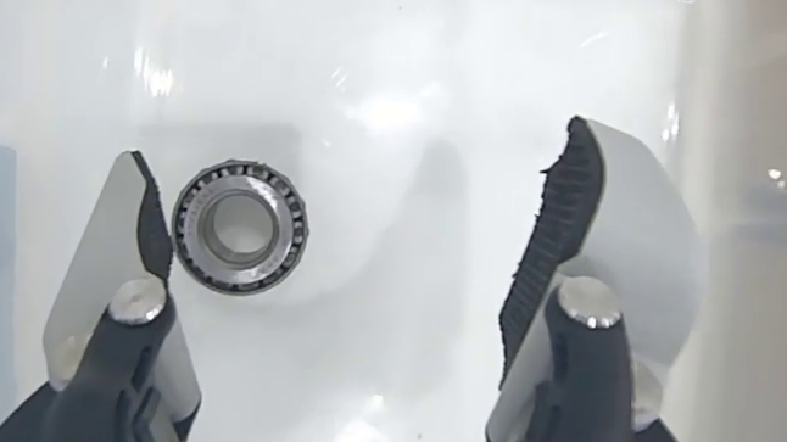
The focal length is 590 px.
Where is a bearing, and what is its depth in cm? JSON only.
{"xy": [243, 225], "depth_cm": 16.9}
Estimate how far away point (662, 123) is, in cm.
17.9
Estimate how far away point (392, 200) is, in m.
0.179
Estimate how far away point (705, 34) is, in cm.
17.7
